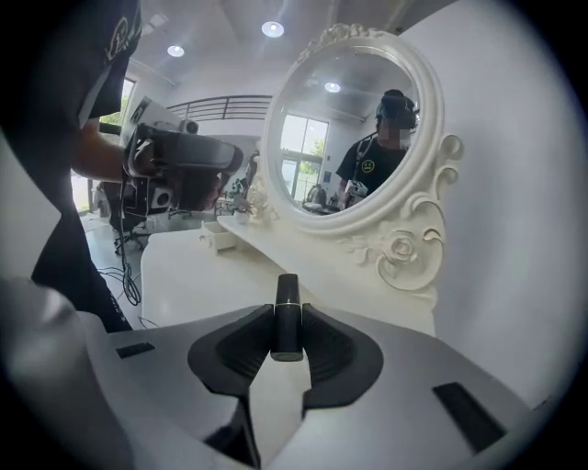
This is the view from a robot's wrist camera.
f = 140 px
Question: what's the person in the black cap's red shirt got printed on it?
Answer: The shirt is black, not red, and it has a yellow round face-like print on it.

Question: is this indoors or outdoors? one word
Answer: Indoors

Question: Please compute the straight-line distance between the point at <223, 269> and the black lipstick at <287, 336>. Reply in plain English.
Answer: roughly 350 mm

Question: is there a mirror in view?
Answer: Yes, there's a mirror above the white table.

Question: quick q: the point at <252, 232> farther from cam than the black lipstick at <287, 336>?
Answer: yes

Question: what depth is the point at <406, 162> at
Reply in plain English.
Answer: 200 mm, roughly.

